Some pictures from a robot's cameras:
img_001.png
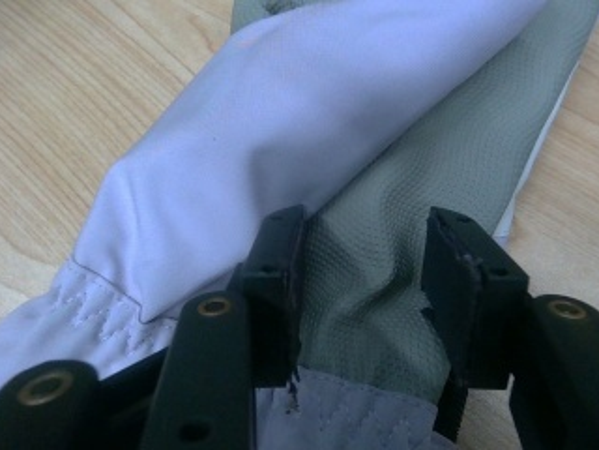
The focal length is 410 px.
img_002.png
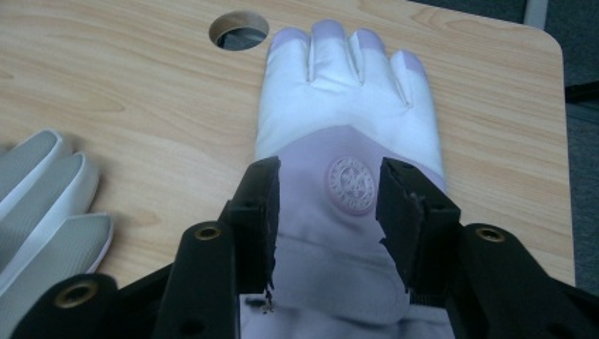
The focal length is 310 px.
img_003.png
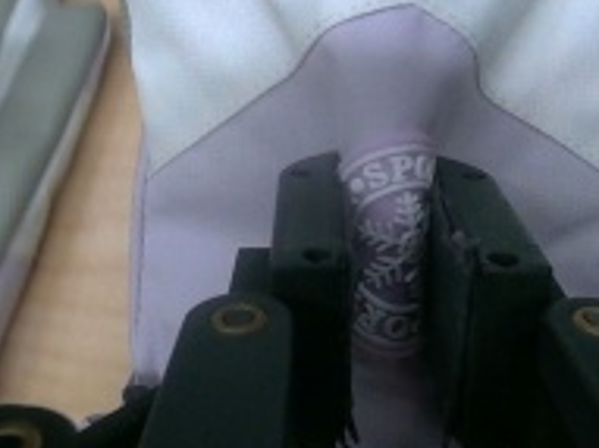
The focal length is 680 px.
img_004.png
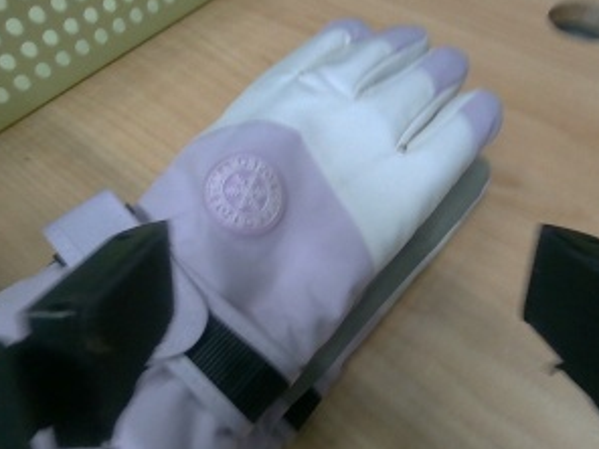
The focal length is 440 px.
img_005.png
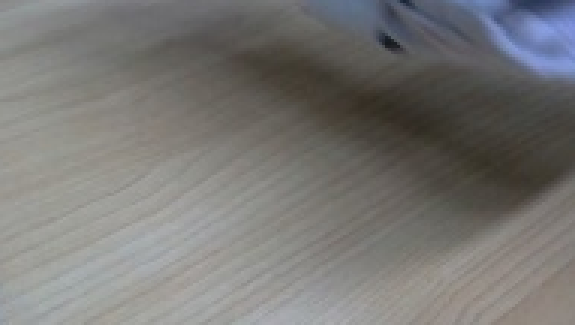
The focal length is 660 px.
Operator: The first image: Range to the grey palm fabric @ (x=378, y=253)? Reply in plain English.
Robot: It's roughly 9.2 cm from the lens.
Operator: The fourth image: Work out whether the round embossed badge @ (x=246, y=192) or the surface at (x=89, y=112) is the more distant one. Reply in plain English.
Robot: That's the surface at (x=89, y=112).
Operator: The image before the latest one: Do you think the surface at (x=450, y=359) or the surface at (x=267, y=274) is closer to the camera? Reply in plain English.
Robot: Closer: the surface at (x=267, y=274)
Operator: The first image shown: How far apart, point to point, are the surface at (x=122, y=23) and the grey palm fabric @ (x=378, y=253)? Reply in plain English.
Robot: 13.7 cm or so.
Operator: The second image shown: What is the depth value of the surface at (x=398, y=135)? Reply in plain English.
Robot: The depth is 16.8 cm.
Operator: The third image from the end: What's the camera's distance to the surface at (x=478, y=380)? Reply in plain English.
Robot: Looks like 7.7 cm.
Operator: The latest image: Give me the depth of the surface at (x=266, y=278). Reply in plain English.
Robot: It's roughly 18.6 cm from the lens.
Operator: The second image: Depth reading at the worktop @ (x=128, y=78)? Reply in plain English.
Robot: Looks like 23.2 cm.
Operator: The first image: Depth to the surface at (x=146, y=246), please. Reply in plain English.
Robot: It's 8.7 cm away.
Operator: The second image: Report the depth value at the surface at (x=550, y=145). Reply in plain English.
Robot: That's 20.1 cm.
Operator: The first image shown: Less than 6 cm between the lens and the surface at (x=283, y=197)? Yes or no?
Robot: No
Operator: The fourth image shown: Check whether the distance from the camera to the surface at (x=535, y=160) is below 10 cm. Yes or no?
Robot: No
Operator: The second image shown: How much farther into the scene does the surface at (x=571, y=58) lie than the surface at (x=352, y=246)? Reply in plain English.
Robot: Just about 96.9 cm.
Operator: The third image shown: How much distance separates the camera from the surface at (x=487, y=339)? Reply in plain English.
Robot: It's 7.6 cm away.
